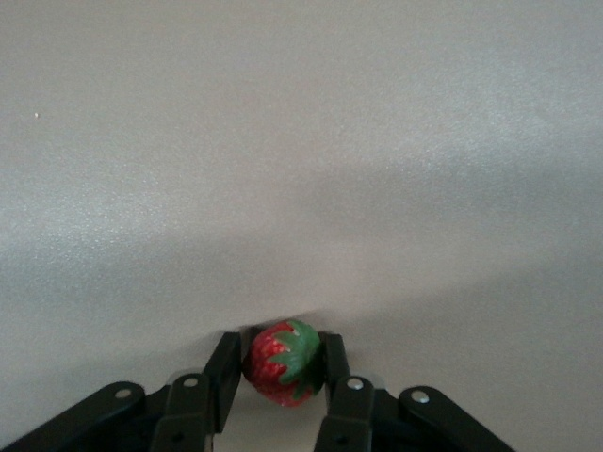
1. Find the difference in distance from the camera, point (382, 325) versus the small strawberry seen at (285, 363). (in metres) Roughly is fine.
0.02 meters
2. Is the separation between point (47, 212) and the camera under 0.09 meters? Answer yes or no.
no
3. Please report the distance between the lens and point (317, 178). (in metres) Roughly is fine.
0.15 meters
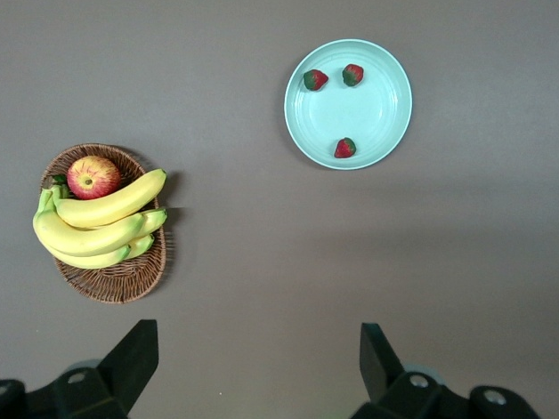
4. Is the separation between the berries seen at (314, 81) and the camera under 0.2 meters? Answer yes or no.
no
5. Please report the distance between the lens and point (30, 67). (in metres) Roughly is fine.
0.57 meters
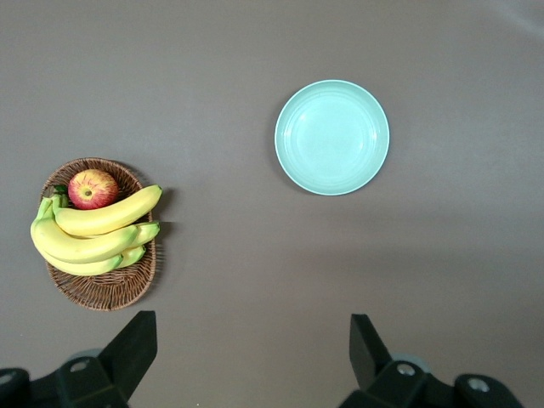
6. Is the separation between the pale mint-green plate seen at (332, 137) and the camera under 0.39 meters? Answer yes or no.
no
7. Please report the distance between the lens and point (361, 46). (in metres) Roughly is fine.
0.58 meters
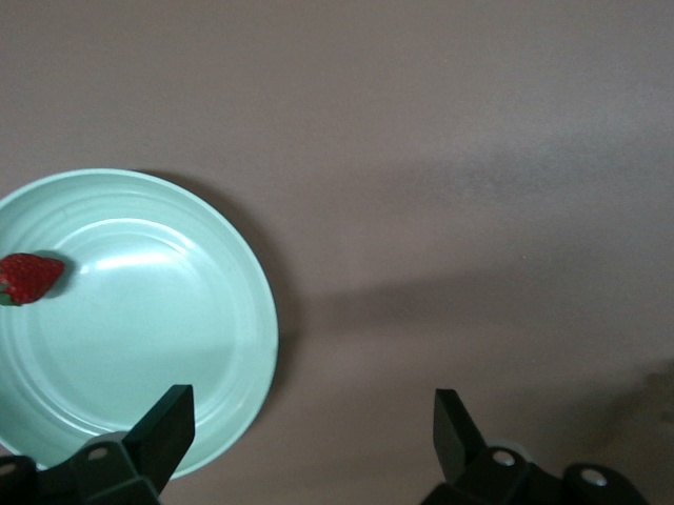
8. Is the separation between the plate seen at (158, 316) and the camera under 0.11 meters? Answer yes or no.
no
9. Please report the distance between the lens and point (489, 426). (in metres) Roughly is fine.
0.29 meters
